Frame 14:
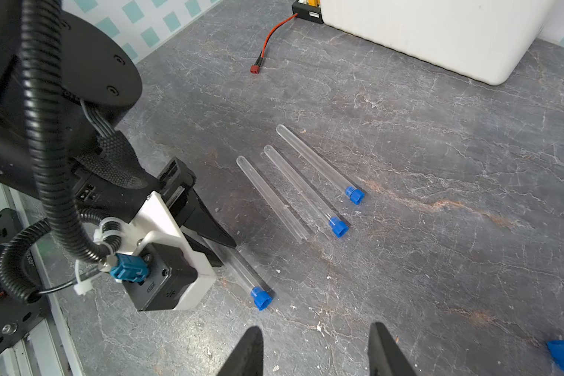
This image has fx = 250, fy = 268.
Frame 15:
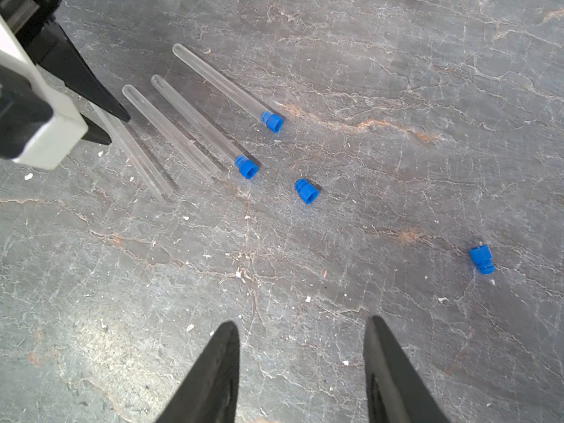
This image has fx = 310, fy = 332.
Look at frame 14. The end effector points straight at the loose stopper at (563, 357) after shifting 21.1 cm to the right and 11.4 cm down.
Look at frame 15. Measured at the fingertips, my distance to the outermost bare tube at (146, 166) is 27.1 cm.
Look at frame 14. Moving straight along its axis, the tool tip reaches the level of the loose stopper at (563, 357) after 7.4 cm.
